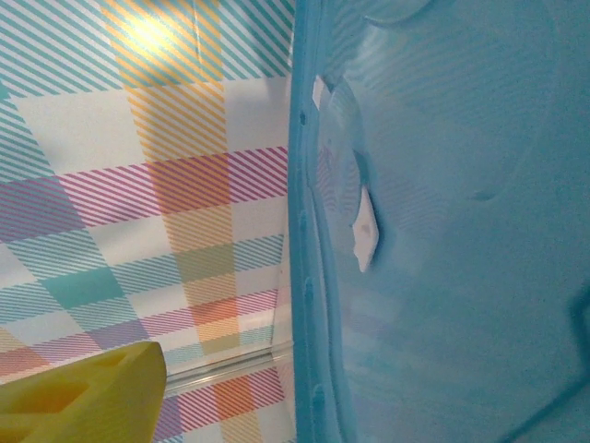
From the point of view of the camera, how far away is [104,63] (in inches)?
11.66

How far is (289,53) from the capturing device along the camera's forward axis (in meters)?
0.334

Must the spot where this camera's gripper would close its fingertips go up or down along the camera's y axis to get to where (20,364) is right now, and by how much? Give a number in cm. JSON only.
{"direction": "down", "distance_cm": 21.3}

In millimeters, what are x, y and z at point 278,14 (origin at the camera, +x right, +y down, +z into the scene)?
(-10, -178, 307)

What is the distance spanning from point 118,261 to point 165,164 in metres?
0.186

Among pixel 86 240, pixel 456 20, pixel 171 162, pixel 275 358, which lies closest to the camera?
pixel 456 20

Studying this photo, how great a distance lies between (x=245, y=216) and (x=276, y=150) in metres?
0.118

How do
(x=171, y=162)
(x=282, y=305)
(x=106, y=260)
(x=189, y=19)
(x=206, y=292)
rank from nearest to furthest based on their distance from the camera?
(x=189, y=19) < (x=171, y=162) < (x=106, y=260) < (x=206, y=292) < (x=282, y=305)

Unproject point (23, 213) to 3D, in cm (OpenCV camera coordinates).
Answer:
(-28.8, -1.0, 38.7)

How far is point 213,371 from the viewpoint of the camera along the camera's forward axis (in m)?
0.912

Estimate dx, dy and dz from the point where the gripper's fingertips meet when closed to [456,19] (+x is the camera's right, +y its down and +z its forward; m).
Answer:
(0.068, -0.119, 0.056)

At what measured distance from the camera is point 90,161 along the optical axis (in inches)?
14.34

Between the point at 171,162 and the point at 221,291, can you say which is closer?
the point at 171,162

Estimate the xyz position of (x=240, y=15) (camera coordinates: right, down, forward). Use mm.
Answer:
(-42, -172, 299)

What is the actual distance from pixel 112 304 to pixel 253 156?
0.350 meters

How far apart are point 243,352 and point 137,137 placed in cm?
69.9

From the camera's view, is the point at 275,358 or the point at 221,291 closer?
the point at 221,291

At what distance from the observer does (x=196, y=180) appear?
42.6 cm

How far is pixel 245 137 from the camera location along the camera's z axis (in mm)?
399

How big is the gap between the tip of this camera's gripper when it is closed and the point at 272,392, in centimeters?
91.0

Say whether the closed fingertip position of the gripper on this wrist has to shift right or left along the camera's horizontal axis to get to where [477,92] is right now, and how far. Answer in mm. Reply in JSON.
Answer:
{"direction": "right", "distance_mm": 72}

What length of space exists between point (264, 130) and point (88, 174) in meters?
0.190

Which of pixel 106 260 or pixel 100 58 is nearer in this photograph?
pixel 100 58

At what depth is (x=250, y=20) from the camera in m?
0.305

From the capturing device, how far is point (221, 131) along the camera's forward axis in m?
0.384

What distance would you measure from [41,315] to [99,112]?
37.7cm

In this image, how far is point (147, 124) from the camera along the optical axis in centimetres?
35.1
